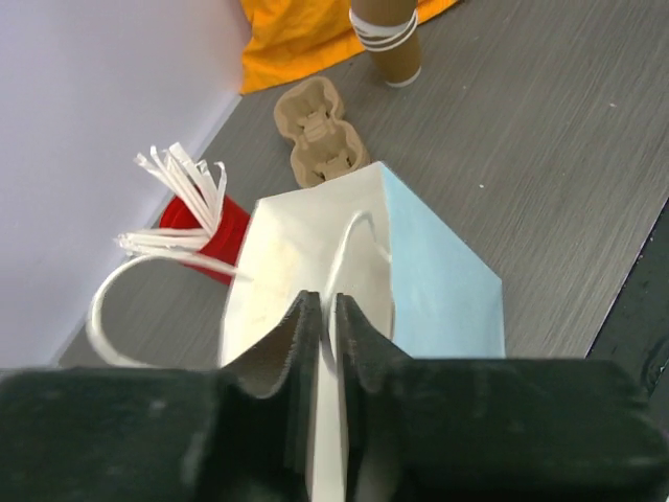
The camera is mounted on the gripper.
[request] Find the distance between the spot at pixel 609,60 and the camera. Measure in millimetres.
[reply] Maybe 536 millimetres.
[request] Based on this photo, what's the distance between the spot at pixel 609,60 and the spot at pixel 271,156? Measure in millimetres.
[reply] About 513 millimetres.
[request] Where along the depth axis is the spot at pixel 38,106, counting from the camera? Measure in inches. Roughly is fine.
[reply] The spot at pixel 38,106 sits about 24 inches away.
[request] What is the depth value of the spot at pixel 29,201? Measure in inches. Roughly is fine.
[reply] 25 inches.
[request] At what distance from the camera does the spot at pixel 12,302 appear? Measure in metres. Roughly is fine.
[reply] Roughly 0.67 metres from the viewpoint.
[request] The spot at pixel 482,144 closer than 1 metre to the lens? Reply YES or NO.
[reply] YES
